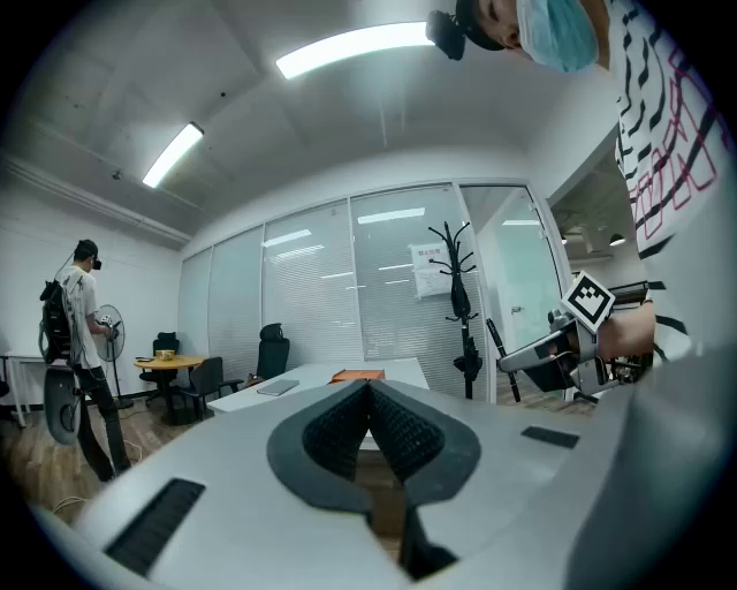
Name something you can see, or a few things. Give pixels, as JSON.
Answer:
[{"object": "box", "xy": [359, 375]}]

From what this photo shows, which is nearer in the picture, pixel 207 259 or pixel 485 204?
pixel 485 204

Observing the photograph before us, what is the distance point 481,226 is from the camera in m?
1.50

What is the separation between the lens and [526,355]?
0.19m

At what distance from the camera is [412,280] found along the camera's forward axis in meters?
1.50

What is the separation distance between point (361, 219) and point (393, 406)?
70.60 inches

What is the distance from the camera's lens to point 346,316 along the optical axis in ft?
5.14

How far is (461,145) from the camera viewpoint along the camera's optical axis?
1.59 m

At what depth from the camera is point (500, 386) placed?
126.0 cm

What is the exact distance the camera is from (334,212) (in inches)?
68.72

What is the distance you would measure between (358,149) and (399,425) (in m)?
2.59

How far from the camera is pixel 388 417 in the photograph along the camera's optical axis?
8.7 cm

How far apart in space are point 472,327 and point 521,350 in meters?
1.34

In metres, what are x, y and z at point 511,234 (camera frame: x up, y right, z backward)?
(0.616, 1.464, -1.427)

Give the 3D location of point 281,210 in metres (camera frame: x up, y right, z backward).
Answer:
(1.037, -1.063, -1.884)

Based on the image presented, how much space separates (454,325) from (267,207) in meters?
2.52

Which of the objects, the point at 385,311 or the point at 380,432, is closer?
the point at 380,432

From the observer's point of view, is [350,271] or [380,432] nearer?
[380,432]
